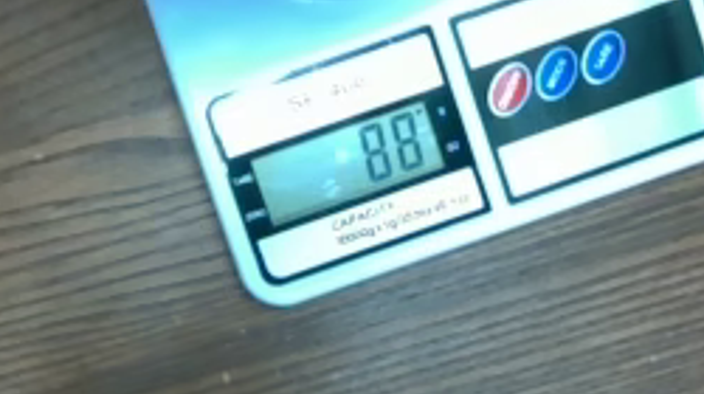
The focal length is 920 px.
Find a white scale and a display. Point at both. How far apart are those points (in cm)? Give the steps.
White scale: pixel (454, 97), depth ≈ 26.1 cm
Display: pixel (375, 153), depth ≈ 26.1 cm
Difference in the image plane ≈ 2.8 cm
Depth difference = 26.1 - 26.1 = 0.0 cm
Total distance = sqrt(difference in the image plane^2 + depth difference^2) = sqrt(2.8^2 + 0.0^2) = 2.8 cm
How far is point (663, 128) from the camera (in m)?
0.263
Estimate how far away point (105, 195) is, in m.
0.278
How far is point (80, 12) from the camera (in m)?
0.281
